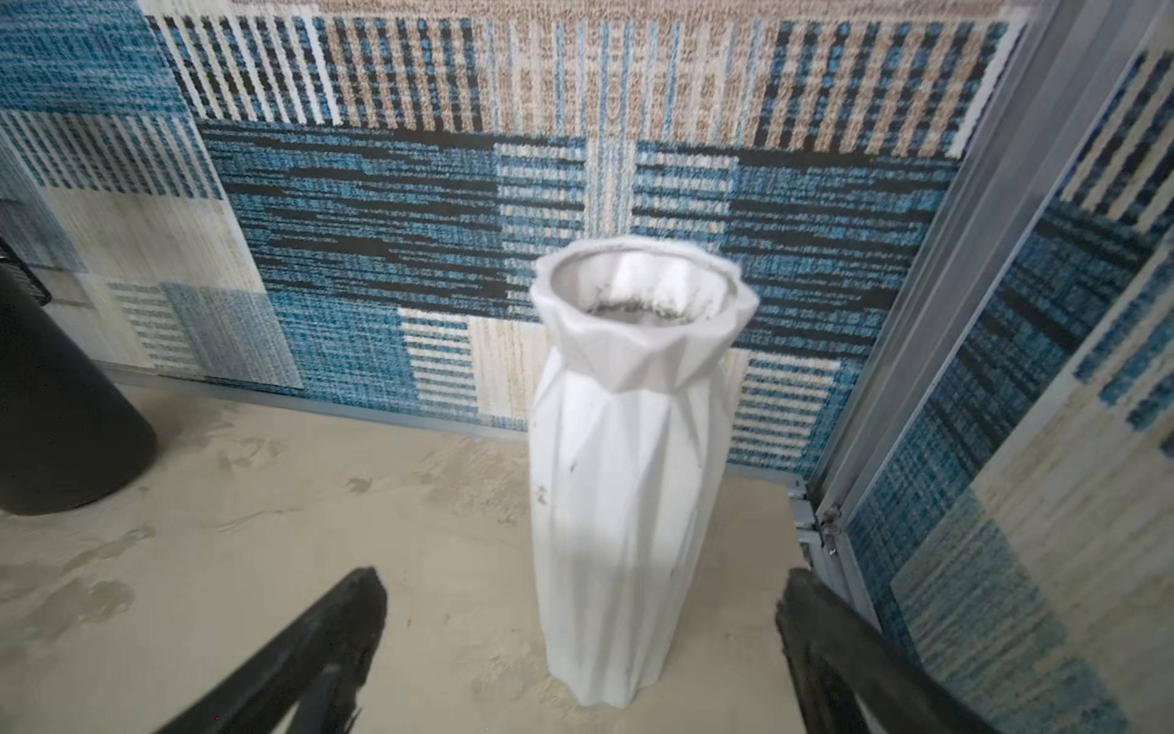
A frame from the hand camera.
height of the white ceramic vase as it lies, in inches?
9.5 inches.

